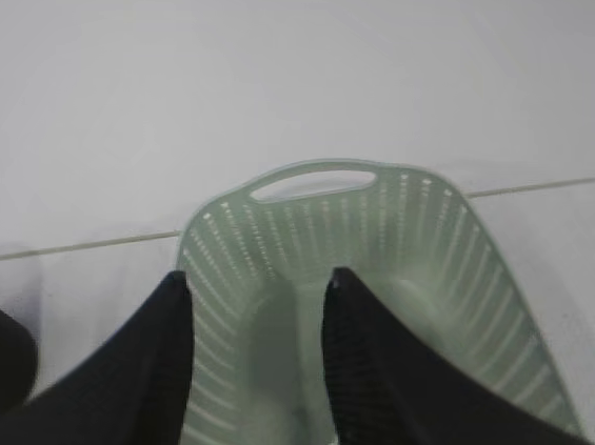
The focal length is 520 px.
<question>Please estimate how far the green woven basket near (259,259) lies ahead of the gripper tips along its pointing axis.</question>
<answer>16.5cm.</answer>
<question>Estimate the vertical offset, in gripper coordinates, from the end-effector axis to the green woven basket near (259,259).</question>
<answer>Down by 10.3cm.</answer>
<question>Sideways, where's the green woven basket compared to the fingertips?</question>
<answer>Right by 0.5cm.</answer>
